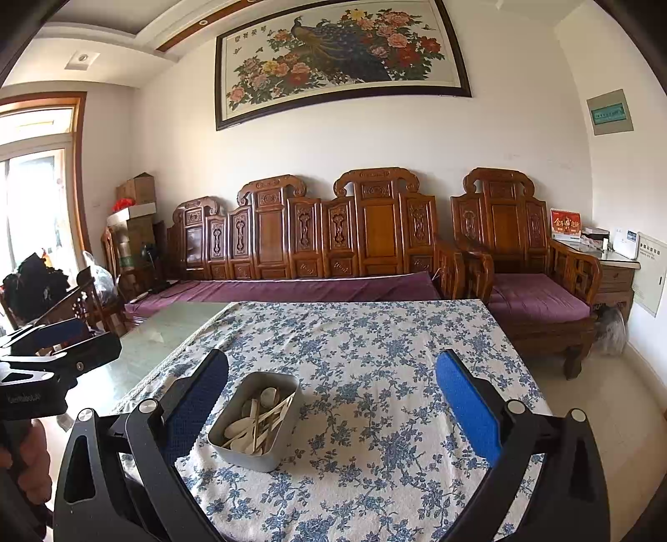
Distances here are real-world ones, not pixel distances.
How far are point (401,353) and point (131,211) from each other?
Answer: 217cm
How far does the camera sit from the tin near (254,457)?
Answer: 31cm
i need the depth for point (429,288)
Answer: 124cm
